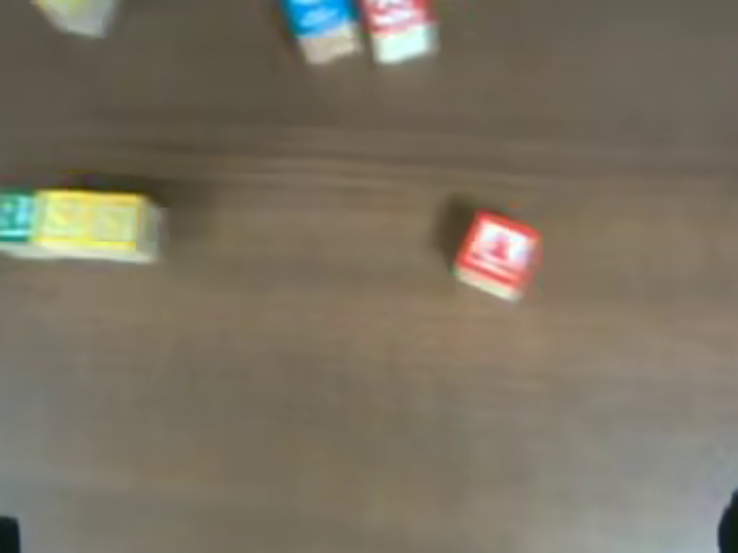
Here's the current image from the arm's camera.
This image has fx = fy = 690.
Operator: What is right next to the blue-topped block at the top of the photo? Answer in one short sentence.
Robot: A red-topped block is next to the blue-topped block.
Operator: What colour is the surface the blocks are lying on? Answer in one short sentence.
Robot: The surface is brown.
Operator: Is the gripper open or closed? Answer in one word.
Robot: Open
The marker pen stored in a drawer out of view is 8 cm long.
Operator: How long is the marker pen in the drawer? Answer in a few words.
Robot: 8 cm long
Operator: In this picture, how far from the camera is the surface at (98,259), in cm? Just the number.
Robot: 39.7
